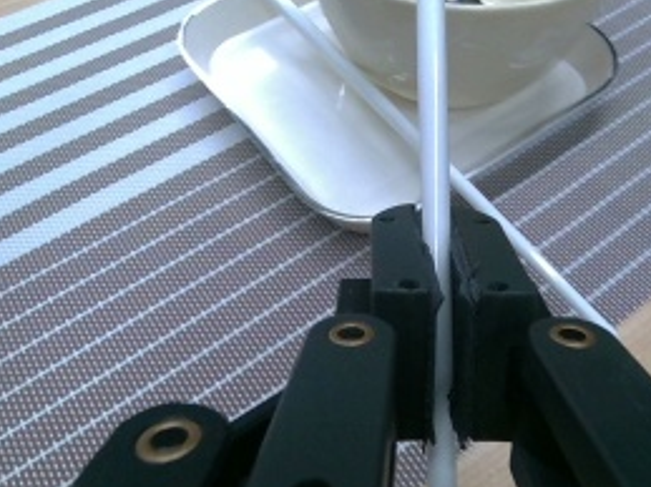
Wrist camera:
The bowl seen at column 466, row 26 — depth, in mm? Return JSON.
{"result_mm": 166}
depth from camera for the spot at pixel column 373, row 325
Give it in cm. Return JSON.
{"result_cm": 7.8}
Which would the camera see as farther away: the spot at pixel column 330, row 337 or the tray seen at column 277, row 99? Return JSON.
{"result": "tray seen at column 277, row 99"}
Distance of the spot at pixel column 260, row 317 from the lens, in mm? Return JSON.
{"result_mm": 190}
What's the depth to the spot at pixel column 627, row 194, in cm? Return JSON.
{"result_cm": 19.9}
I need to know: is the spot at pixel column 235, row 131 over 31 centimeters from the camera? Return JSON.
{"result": false}
